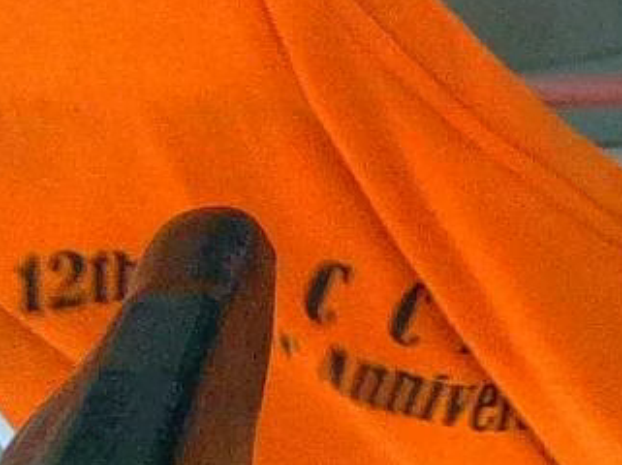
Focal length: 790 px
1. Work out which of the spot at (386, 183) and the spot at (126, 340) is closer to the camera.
spot at (126, 340)
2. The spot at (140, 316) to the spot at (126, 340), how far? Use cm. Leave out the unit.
0.4
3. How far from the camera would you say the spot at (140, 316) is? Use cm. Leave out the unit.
7.5
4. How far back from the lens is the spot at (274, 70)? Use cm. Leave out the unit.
20.8
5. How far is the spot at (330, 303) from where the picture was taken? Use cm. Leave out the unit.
26.2
